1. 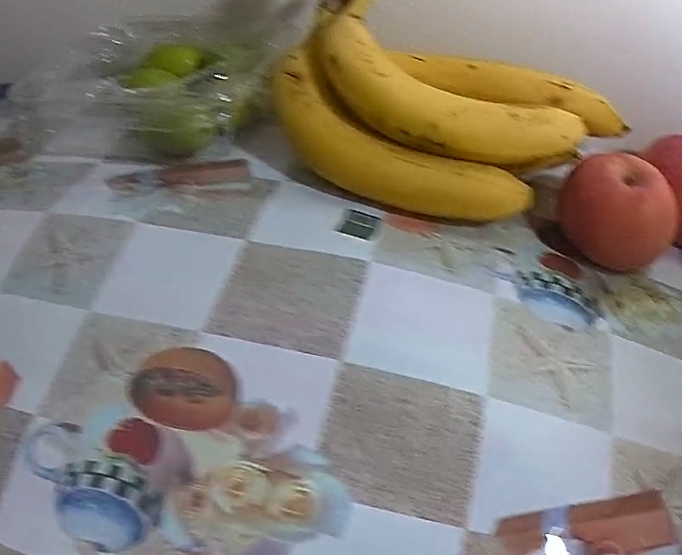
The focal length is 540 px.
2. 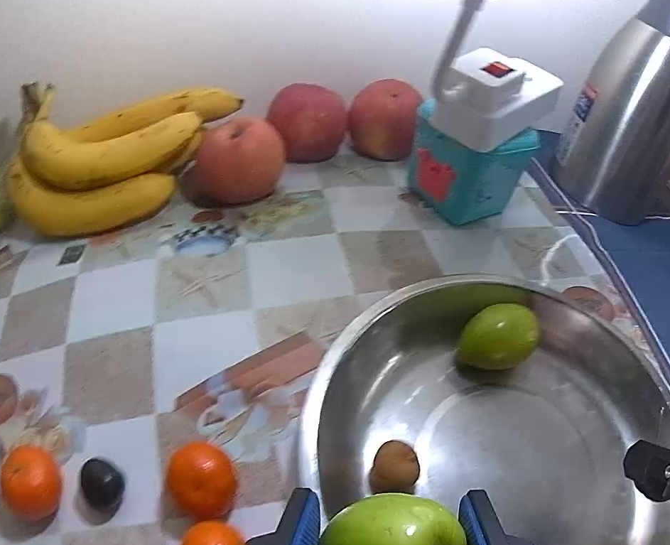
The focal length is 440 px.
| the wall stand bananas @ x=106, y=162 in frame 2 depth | 302 millimetres |
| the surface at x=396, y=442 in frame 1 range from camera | 211 millimetres |
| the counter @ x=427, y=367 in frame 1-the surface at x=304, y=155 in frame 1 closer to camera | the counter @ x=427, y=367 in frame 1 |
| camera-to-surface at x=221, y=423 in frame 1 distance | 215 millimetres |
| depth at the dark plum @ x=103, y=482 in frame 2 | 176 millimetres |
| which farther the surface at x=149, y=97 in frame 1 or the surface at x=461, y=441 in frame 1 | the surface at x=149, y=97 in frame 1 |
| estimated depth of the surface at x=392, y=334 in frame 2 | 242 millimetres |
